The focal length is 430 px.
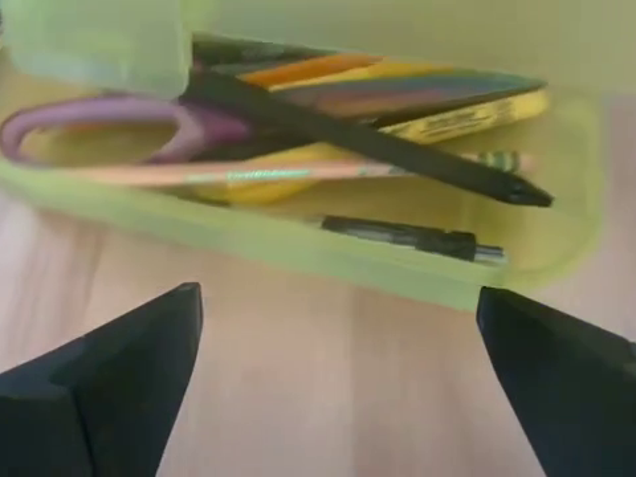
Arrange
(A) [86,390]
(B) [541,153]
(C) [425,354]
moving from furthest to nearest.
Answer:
1. (B) [541,153]
2. (C) [425,354]
3. (A) [86,390]

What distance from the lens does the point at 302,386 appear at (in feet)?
0.421

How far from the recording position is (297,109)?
0.477 feet

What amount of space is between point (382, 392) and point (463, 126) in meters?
0.094

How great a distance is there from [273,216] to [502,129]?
9.2cm

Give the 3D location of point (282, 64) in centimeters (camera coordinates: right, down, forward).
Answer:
(-1.4, -6.9, 17.0)

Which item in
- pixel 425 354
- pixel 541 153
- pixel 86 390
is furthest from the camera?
pixel 541 153

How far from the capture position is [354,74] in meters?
0.163

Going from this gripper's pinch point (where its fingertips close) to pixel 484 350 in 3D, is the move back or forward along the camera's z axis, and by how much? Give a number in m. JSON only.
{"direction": "forward", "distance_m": 0.020}

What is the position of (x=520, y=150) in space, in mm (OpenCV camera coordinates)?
(74, -32, 160)

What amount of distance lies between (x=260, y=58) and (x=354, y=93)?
0.047 metres

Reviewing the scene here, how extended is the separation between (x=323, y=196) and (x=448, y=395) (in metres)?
0.077

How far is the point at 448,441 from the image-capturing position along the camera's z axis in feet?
0.390

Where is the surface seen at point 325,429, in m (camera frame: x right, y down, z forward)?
(0.002, 0.054, 0.122)

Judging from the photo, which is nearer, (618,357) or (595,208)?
(618,357)

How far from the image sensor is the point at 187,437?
123 millimetres

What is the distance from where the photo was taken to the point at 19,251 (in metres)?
0.157

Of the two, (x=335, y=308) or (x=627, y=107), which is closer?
(x=335, y=308)

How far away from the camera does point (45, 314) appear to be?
14.5cm

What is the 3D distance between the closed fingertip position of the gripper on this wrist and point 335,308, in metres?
0.029

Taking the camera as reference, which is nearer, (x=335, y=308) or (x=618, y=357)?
(x=618, y=357)

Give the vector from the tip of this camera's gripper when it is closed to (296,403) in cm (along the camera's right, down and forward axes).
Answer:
(-1.3, 3.0, 1.7)

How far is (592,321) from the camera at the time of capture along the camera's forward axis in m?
0.132

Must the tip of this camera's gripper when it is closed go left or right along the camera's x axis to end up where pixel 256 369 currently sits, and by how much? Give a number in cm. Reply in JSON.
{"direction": "left", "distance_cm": 2.6}

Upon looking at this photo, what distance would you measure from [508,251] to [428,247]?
2.7cm

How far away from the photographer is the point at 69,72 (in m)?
0.140

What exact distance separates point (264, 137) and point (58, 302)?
0.304 ft
